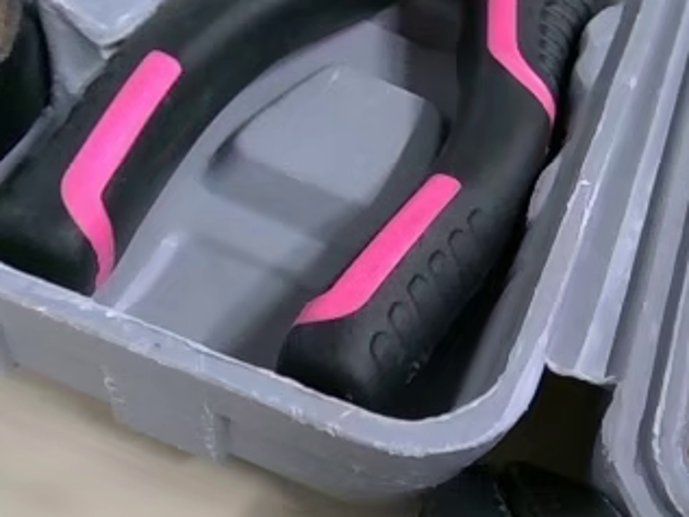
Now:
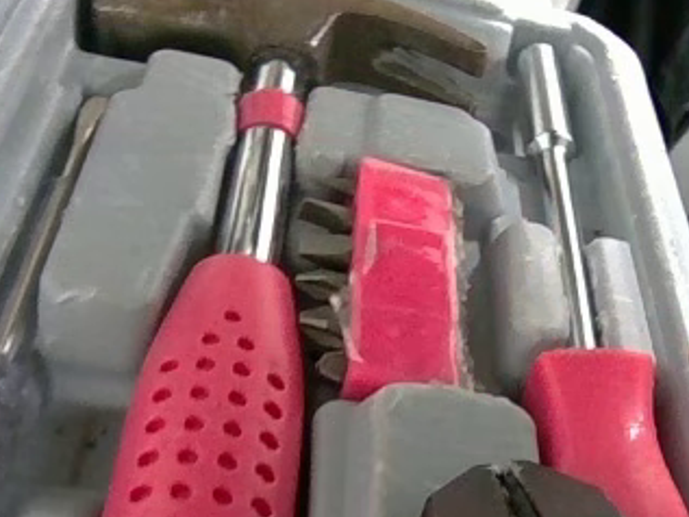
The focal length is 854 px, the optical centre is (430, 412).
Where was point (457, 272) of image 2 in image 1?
out of view
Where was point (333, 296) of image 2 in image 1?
out of view
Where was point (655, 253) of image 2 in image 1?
out of view
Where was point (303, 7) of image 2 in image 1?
out of view
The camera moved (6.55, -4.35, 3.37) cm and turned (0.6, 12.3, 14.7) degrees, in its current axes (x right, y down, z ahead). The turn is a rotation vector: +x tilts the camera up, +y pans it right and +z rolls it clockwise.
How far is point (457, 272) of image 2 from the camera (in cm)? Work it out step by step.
In image 1: out of view, so can't triangulate
Estimated depth ≈ 12.3 cm
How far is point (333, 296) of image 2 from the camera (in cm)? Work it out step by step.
In image 1: out of view, so can't triangulate
Estimated depth ≈ 11.8 cm
